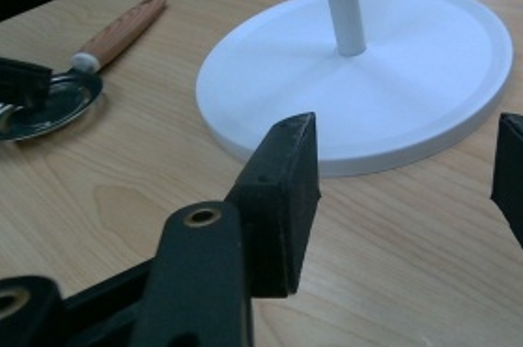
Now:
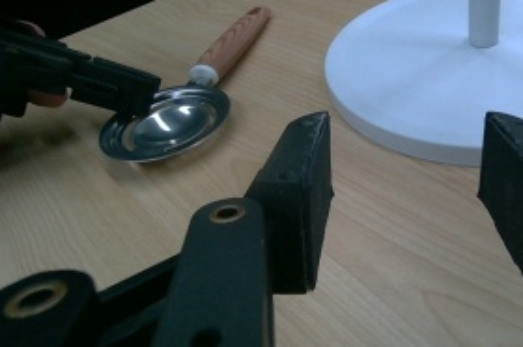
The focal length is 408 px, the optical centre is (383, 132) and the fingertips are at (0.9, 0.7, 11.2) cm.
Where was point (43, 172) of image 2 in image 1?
out of view
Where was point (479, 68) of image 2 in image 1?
[343, 76]
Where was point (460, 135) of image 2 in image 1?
[325, 147]
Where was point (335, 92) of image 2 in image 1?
[201, 107]
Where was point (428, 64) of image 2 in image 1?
[297, 74]
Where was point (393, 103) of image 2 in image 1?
[257, 116]
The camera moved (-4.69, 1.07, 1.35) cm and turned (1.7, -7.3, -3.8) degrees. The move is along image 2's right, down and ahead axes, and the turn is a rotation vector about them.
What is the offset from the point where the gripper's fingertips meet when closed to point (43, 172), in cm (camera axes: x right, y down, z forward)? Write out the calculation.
In image 1: out of view, so can't triangulate
Estimated depth ~ 23.7 cm
Right of the camera ~ -20.0 cm
Down from the camera ~ 2.4 cm
From the fingertips = (right, down, depth) - fingertips = (-20.0, 2.4, 23.7) - (0.9, 0.7, 11.2) = (-20.9, 1.7, 12.5) cm
Is that point where the fingertips would close? no
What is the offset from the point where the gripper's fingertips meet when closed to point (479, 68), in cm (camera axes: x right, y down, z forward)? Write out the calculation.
In image 1: (343, 76)
Lens distortion: small
With the camera's turn undone = (343, 76) rotated by (-1.7, 7.3, 3.8) degrees = (398, 88)
Parallax in x = 398 - 479 = -81 px
Pixels from centre = 398 - 383 = 15 px
Depth = (focal length * move right - pixels from centre * move ahead) / parallax = (408 * (-4.69) - 15 * 1.35) / (-81) = (-1913.52 - 20.25) / (-81) = -1933.77 / (-81) = 23.9 cm
Right of the camera = (x - centre x) * depth / focal length = (479 - 383) * 23.9 / 408 = 5.6 cm
Down from the camera = (y - centre y) * depth / focal length = (68 - 132) * 23.9 / 408 = -3.7 cm
From the fingertips = (right, down, depth) - fingertips = (5.6, -3.7, 23.9) - (0.9, 0.7, 11.2) = (4.7, -4.4, 12.7) cm
Is that point where the fingertips would close? no
